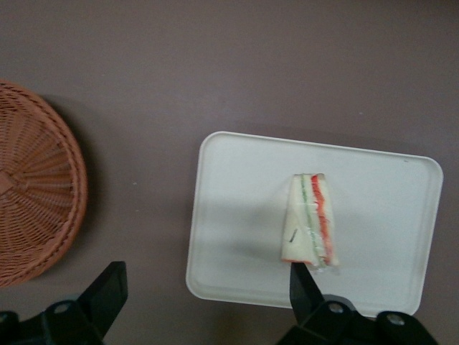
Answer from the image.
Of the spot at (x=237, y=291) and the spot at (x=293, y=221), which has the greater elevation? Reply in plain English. It's the spot at (x=293, y=221).
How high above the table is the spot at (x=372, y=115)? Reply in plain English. Its height is 0.0 cm.
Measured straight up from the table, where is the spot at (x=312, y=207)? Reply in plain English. Its height is 4.4 cm.
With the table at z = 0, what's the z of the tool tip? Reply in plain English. The drop is 27.6 cm.
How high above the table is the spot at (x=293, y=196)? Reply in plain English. Its height is 1.7 cm.
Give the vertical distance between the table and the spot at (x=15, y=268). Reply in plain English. Its height is 4.2 cm.
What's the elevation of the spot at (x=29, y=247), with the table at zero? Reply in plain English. Its height is 1.5 cm.
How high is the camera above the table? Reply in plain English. The camera is at 43.5 cm.
